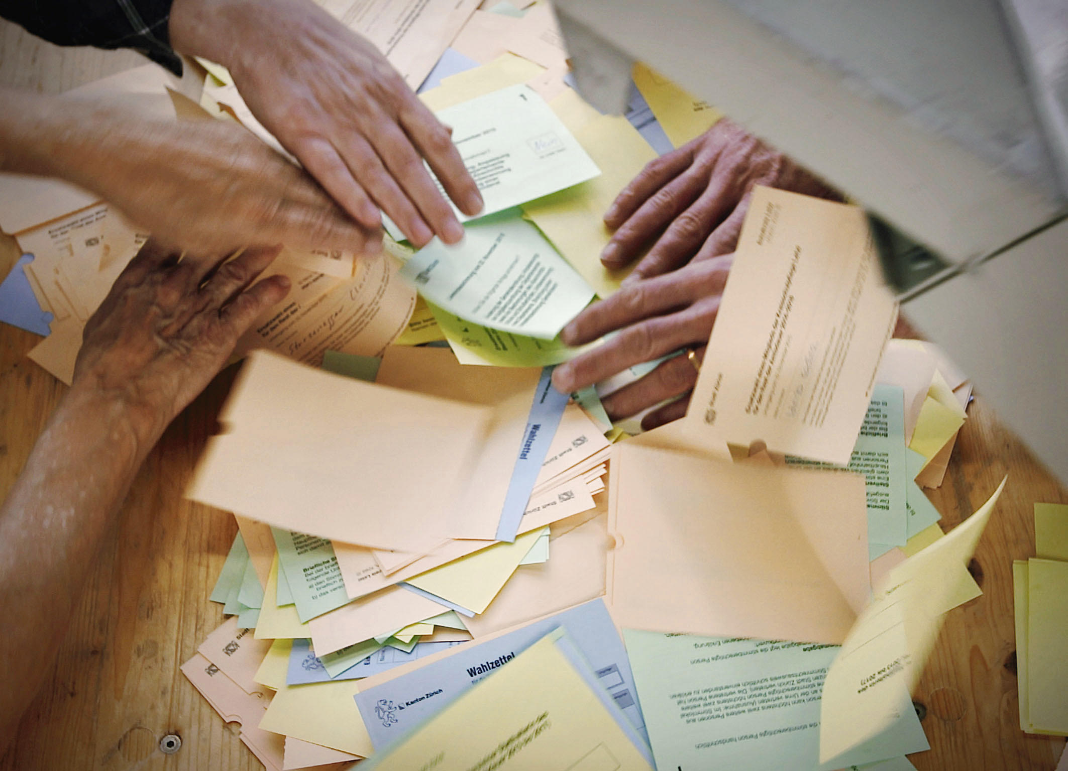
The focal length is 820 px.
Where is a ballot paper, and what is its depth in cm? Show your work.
Pixel: (341, 456)
Edge pixels: (210, 441), (469, 473)
Size in pixels = sqrt((469 - 210)^2 + (473 - 441)^2) = 261 px
Actual size ≈ 19.2 cm
Depth = focal length * actual size / size in pixels = 820 * 19.2 / 261 = 60.3 cm
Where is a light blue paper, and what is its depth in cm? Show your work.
Pixel: (487, 659)
Edge pixels: (357, 706), (622, 642)
Size in pixels = sqrt((622 - 357)^2 + (706 - 642)^2) = 273 px
Actual size ≈ 18.3 cm
Depth = focal length * actual size / size in pixels = 820 * 18.3 / 273 = 55.0 cm
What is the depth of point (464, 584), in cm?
57.2
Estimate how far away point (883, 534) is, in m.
0.585
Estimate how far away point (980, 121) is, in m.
0.285
